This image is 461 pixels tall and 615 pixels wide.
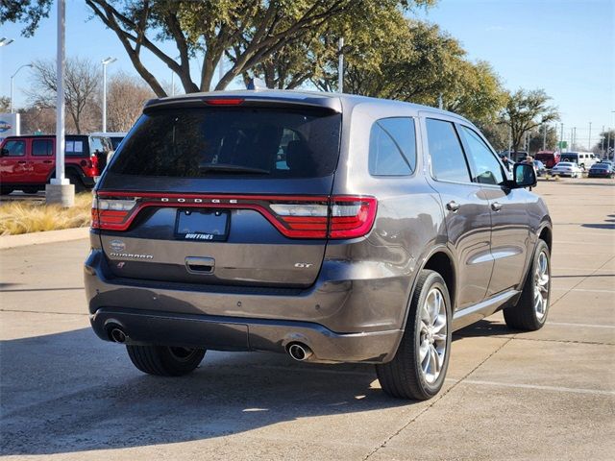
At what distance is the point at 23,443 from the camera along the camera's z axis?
5035 mm

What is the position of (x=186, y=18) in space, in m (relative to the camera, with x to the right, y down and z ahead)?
(-3.43, -6.02, 26.31)

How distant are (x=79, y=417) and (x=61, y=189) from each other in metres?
17.8

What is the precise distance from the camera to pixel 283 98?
17.9 feet

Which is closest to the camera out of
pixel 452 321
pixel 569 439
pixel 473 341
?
pixel 569 439

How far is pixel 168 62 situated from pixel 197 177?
24.0 m

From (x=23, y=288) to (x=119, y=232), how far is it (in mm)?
5648

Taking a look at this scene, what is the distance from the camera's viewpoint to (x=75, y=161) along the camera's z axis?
1102 inches

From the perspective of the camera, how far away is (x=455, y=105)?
79.8 metres

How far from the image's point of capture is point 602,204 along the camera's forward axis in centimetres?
3512

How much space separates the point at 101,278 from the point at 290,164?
140cm

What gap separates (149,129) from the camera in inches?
230

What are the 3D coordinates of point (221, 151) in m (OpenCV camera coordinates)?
(-0.51, -0.47, 5.48)

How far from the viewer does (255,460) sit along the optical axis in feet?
15.5

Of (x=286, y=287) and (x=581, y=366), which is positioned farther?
(x=581, y=366)

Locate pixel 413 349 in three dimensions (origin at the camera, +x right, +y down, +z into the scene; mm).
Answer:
(643, 718, 5605)

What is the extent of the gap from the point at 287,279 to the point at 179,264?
68cm

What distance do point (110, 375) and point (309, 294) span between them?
2.19 m

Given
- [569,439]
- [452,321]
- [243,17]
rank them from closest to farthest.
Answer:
[569,439] → [452,321] → [243,17]

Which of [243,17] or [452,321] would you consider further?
[243,17]

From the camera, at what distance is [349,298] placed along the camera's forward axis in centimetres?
510

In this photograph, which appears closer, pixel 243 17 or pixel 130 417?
pixel 130 417

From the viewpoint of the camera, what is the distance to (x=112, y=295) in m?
5.60
